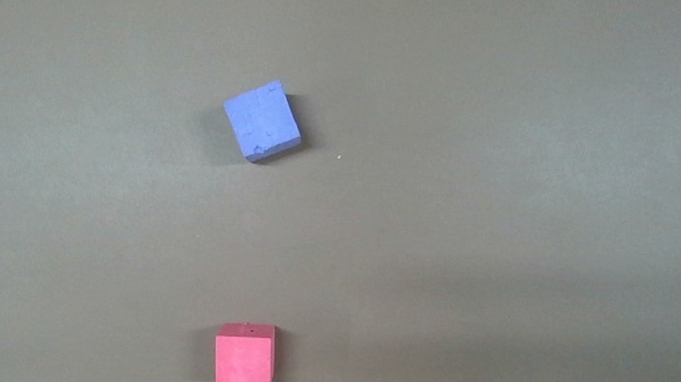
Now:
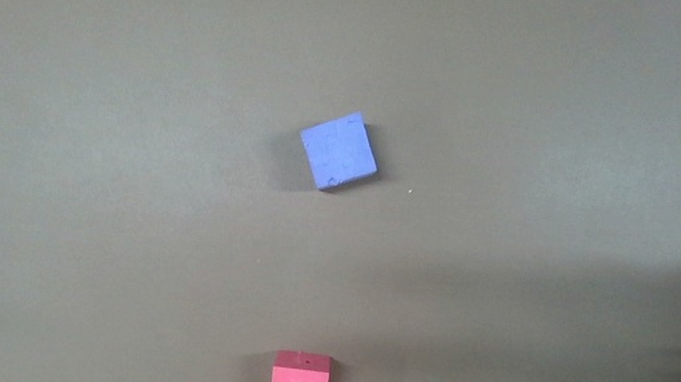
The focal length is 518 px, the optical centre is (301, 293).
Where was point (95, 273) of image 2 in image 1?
[37, 260]
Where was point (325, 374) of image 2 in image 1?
[268, 340]
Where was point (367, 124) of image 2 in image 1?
[289, 94]
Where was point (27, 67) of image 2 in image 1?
out of view
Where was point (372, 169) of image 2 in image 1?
[295, 135]
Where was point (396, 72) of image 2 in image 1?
[315, 42]
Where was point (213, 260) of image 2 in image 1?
[153, 238]
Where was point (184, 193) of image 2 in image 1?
[119, 174]
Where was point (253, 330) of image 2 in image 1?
[198, 305]
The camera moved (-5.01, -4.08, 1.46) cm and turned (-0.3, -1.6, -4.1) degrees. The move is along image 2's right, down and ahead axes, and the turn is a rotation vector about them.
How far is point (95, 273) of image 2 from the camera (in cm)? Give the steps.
In image 1: (37, 260)
Lens distortion: small
With the camera's turn undone = (37, 260) rotated by (0.3, 1.6, 4.1) degrees = (58, 240)
Parallax in x = 58 - 95 = -37 px
Pixels from centre = 58 - 301 = -243 px
Depth = (focal length * move right - pixels from centre * move ahead) / parallax = (518 * (-5.01) - (-243) * 1.46) / (-37) = (-2595.18 - (-354.78)) / (-37) = -2240.4 / (-37) = 60.6 cm
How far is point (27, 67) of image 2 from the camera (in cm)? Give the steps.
In image 1: out of view, so can't triangulate
Depth by eye ≈ 55.9 cm
